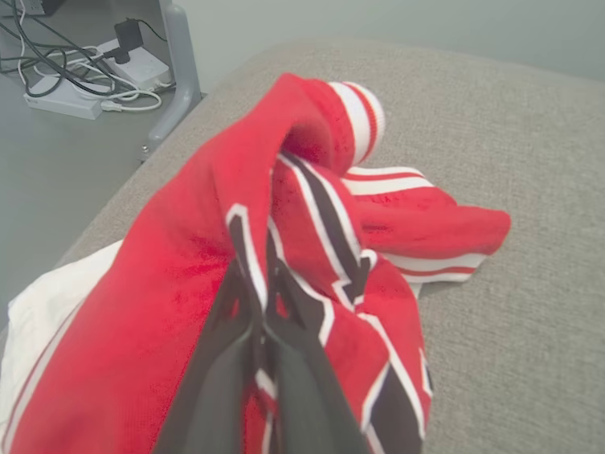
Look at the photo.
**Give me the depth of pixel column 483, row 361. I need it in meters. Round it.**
Around 0.16 m.

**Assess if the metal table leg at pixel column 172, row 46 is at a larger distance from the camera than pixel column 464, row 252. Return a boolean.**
True

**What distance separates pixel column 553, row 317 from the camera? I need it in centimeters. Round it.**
Pixel column 553, row 317 sits about 17 cm away.

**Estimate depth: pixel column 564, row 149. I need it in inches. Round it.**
Pixel column 564, row 149 sits about 10 in away.

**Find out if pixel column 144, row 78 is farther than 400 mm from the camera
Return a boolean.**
True

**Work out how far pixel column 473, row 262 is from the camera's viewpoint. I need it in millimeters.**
About 176 mm.

